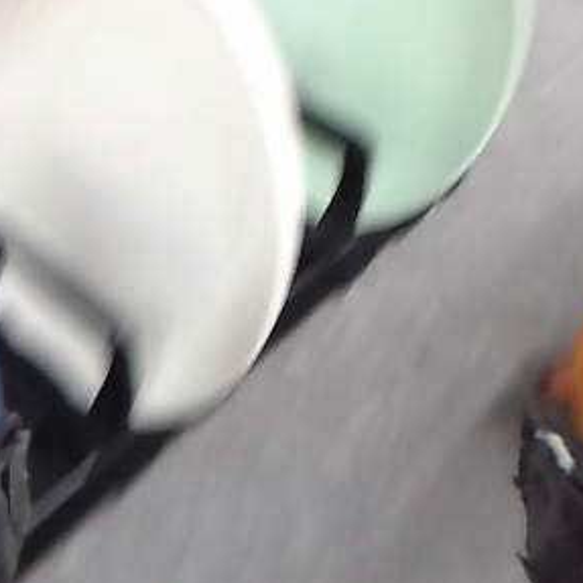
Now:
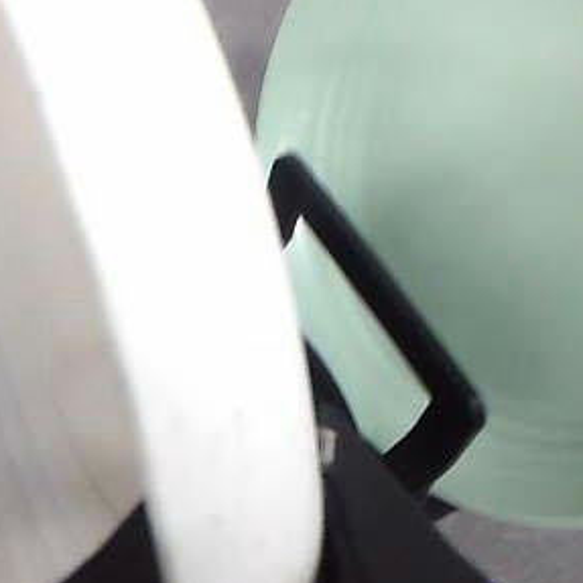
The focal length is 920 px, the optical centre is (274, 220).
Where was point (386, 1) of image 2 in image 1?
out of view
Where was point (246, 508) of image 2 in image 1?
moved
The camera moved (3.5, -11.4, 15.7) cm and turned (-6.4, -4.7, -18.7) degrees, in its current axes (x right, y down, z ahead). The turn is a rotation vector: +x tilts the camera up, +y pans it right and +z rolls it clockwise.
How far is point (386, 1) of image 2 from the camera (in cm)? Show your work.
In image 1: out of view, so can't triangulate
Depth ≈ 31.2 cm
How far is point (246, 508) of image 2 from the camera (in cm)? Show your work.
In image 1: it moved, so can't triangulate
Depth ≈ 7.3 cm
